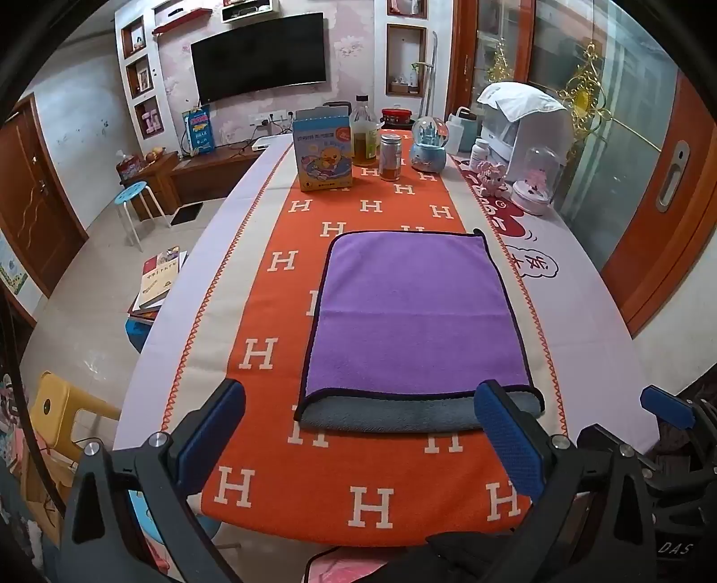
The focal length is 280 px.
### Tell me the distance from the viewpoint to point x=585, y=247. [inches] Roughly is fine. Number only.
24

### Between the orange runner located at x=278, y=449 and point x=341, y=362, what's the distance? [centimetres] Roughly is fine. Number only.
13

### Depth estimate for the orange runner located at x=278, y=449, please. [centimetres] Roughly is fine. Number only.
27

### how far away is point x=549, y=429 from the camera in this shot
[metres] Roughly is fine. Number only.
0.26

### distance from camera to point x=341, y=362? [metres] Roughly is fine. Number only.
0.33

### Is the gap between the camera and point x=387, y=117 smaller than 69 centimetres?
no

